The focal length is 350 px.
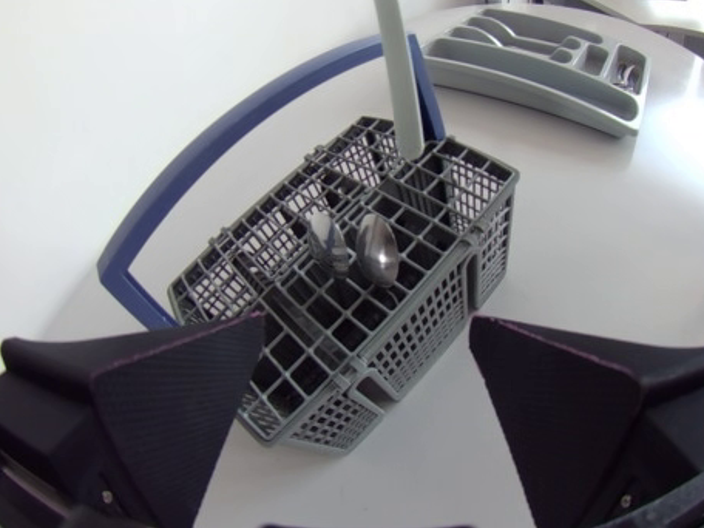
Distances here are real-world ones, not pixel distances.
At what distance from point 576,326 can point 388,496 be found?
20.0 centimetres

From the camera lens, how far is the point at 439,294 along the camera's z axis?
0.664 ft

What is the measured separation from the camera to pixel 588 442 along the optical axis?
0.160ft

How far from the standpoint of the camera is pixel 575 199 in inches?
12.05

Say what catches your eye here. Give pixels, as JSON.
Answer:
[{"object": "basket", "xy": [335, 311]}]

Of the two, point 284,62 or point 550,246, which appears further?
point 284,62

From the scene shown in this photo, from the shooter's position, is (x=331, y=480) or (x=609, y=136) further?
(x=609, y=136)

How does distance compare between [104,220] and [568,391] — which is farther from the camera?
[104,220]

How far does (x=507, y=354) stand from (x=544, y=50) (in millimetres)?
623

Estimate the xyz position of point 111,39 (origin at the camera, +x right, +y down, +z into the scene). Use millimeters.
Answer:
(-401, -353, 382)

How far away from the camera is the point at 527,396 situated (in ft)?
0.239

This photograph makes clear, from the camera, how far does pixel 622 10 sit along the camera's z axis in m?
0.544

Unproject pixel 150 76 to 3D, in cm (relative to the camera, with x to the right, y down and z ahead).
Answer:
(-35.5, -31.5, 46.9)

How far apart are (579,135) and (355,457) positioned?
1.424 feet

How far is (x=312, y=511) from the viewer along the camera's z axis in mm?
226

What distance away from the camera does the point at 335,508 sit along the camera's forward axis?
0.223m

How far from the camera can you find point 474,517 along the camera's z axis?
191 mm

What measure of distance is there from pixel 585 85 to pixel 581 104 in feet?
0.267
